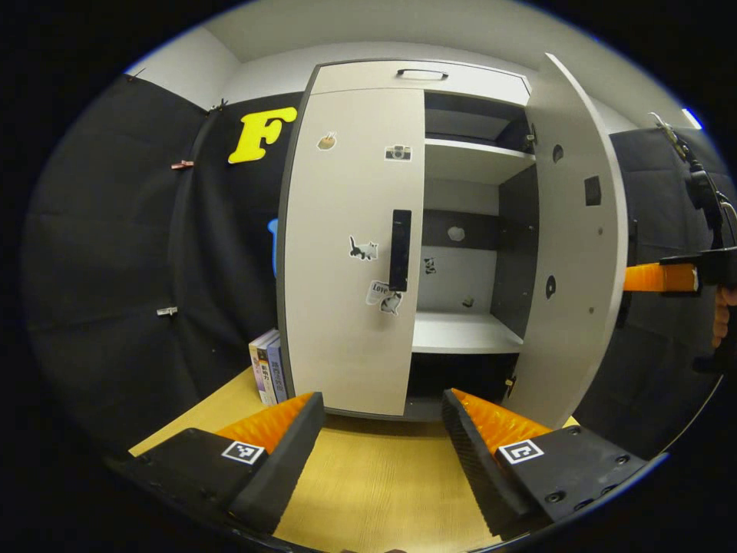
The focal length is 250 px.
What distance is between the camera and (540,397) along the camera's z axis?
0.297m

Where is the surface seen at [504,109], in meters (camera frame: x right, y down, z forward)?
(0.305, -0.443, 0.375)

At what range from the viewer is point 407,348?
437 millimetres

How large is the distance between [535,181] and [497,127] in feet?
0.848

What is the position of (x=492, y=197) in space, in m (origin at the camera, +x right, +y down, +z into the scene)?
(0.367, -0.270, 0.633)

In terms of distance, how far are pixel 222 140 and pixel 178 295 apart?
0.812 meters

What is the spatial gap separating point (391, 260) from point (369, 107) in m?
0.366

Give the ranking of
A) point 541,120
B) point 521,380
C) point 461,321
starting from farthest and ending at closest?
point 461,321
point 521,380
point 541,120

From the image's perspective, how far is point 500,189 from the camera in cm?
60.4

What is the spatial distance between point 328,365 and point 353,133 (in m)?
0.531

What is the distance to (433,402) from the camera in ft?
1.687

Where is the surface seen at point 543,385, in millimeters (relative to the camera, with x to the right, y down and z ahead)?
(296, 213, 302)

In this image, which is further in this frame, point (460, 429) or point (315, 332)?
point (315, 332)

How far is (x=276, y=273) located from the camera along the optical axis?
459mm

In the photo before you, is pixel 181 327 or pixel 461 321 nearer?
pixel 461 321

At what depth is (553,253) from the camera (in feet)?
1.086

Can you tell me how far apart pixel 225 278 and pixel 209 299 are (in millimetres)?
154

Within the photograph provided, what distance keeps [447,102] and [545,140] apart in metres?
0.253

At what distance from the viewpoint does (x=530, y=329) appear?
399 mm

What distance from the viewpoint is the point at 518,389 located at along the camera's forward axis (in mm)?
391

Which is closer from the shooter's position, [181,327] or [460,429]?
[460,429]

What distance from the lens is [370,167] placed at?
404 mm

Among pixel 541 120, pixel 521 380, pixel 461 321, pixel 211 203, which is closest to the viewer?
pixel 541 120
